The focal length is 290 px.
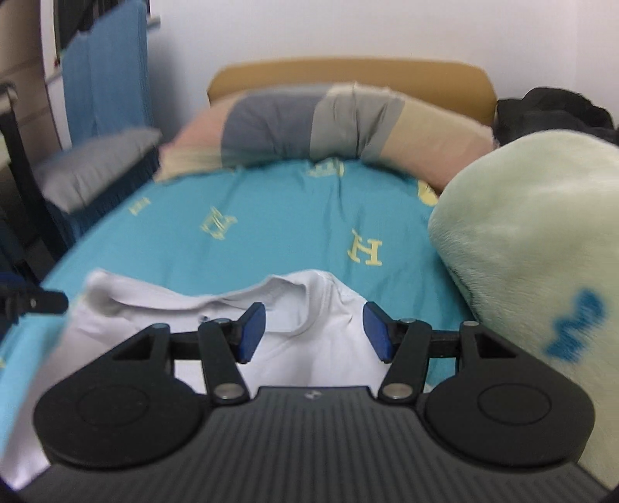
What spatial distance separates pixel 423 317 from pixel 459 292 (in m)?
0.061

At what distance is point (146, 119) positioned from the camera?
0.746 metres

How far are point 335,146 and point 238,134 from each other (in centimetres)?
17.4

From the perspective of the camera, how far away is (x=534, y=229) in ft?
0.475

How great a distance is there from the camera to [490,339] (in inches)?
2.95

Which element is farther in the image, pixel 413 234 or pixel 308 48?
pixel 308 48

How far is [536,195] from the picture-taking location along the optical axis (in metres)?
0.149

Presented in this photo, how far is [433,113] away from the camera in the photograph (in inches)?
18.36

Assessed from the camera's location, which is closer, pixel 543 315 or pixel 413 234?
pixel 543 315

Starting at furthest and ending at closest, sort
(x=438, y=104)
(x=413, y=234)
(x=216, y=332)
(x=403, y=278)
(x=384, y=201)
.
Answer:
(x=438, y=104) > (x=384, y=201) > (x=413, y=234) > (x=403, y=278) > (x=216, y=332)

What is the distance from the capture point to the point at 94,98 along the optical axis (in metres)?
0.762

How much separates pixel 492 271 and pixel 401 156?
314mm

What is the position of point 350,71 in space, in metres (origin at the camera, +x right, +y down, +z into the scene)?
(0.100, -0.461, 0.685)

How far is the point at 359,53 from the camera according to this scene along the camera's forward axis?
0.722 meters

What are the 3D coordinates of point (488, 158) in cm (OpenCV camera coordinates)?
(14.1, -6.5, 19.3)

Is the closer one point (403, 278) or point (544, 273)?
point (544, 273)

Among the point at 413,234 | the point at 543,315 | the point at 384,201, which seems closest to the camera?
the point at 543,315

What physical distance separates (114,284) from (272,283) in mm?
168

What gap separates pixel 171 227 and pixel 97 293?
0.541 feet

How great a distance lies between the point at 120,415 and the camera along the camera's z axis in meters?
0.040

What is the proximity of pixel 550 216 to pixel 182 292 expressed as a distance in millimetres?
326

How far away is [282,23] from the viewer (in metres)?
0.702

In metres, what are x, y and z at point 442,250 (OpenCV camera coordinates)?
(0.120, 0.010, 0.248)
